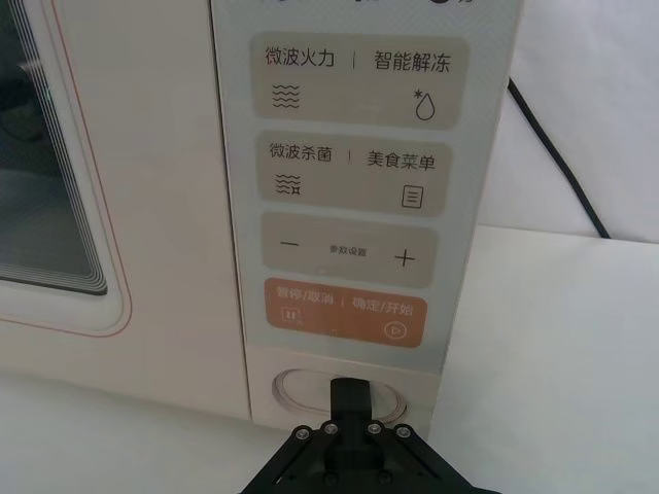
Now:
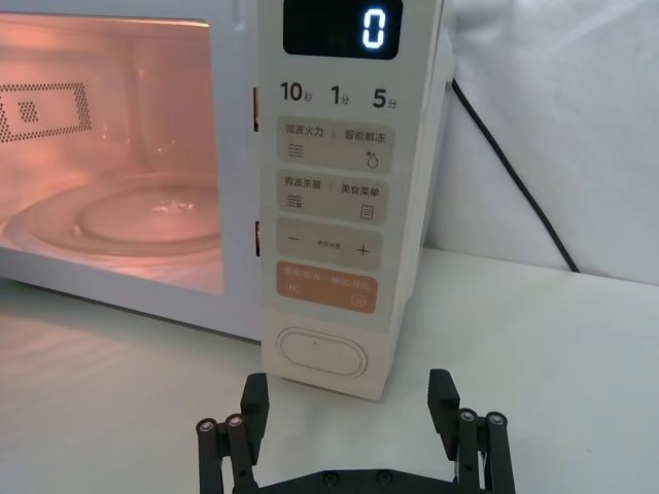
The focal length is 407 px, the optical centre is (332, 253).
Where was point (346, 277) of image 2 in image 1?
[376, 298]
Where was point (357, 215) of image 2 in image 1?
[397, 202]
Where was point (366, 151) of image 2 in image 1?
[413, 90]
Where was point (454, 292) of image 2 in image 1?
[476, 275]
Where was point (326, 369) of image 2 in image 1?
hidden
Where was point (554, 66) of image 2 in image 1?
out of view
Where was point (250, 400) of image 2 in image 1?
on the gripper
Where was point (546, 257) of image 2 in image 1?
[572, 222]
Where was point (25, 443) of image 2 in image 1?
out of view
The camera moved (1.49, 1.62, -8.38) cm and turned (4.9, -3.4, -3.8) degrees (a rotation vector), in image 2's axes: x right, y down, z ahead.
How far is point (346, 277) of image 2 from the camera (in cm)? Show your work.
Same point in image 1: (376, 298)
Lens distortion: small
Without the rotation = (376, 298) rotated by (-4.9, 3.4, 3.8) degrees = (397, 338)
Parallax in y = 338 − 277 = 61 px
Pixels from centre = 338 − 253 = 85 px
Depth = (focal length × move down − pixels from centre × move ahead) / parallax = (407 × 1.62 − 85 × (-8.38)) / 61 = (659.34 − (-712.3)) / 61 = 1371.64 / 61 = 22.5 cm
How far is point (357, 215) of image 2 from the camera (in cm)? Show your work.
Same point in image 1: (397, 202)
Lens distortion: small
Without the rotation = (397, 202) rotated by (-4.9, 3.4, 3.8) degrees = (424, 242)
Parallax in x = 424 − 357 = 67 px
Pixels from centre = 424 − 332 = 92 px
Depth = (focal length × move right − pixels from centre × move ahead) / parallax = (407 × 1.49 − 92 × (-8.38)) / 67 = (606.43 − (-770.96)) / 67 = 1377.39 / 67 = 20.6 cm
